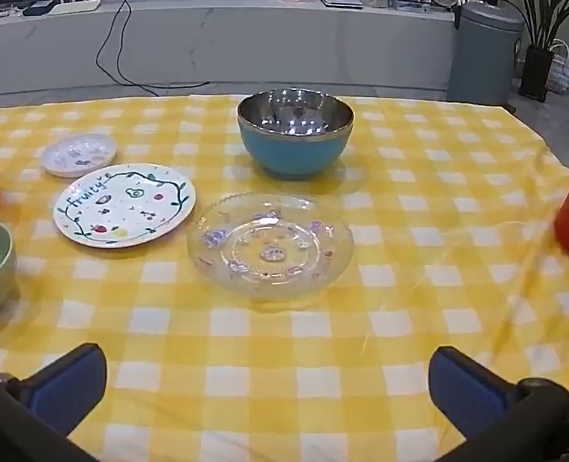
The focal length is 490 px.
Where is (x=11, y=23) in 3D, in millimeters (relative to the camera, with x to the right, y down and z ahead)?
(-992, -760, 1536)

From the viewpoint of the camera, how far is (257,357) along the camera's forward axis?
34.3 centimetres

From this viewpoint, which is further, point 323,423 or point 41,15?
point 41,15

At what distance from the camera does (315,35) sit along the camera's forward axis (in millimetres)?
1684

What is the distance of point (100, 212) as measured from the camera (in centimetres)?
46.1

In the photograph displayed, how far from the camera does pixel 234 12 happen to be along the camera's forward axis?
1.617 meters

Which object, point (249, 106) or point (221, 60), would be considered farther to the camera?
point (221, 60)

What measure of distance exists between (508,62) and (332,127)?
1.337 metres

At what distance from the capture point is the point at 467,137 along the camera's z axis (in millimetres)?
643

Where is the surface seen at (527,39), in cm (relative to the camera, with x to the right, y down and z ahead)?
(99.5, -77.7, 178.4)

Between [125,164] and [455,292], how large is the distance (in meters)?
0.372

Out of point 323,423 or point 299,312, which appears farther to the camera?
point 299,312

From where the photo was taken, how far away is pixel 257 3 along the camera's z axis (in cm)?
166.1

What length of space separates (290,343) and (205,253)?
0.366 ft

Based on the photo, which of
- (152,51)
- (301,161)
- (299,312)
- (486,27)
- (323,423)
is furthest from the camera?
(152,51)

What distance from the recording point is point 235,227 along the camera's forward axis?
453 millimetres

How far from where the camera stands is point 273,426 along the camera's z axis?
0.300 metres

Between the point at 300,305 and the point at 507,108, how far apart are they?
1600mm

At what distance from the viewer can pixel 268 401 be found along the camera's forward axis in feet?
1.030

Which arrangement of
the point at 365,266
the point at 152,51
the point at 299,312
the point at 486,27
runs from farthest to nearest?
the point at 152,51 > the point at 486,27 > the point at 365,266 > the point at 299,312

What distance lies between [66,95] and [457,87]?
1.416m

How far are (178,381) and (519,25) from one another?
5.386 ft

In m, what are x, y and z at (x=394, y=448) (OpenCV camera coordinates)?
(0.069, 0.135, 0.288)
